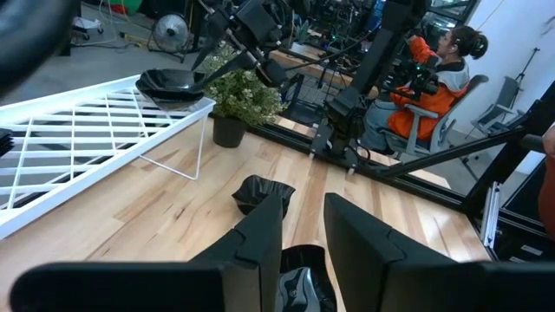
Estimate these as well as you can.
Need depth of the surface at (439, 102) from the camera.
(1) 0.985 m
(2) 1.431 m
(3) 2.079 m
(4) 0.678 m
3
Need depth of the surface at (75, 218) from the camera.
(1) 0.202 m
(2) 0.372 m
2
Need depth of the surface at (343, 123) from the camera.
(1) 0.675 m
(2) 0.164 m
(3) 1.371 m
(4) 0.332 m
1
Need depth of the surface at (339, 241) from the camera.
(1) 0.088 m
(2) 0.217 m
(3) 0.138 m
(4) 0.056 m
1
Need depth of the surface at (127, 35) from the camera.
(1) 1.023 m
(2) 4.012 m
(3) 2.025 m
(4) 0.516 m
2
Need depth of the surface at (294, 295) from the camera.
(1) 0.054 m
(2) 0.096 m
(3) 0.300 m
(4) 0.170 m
3
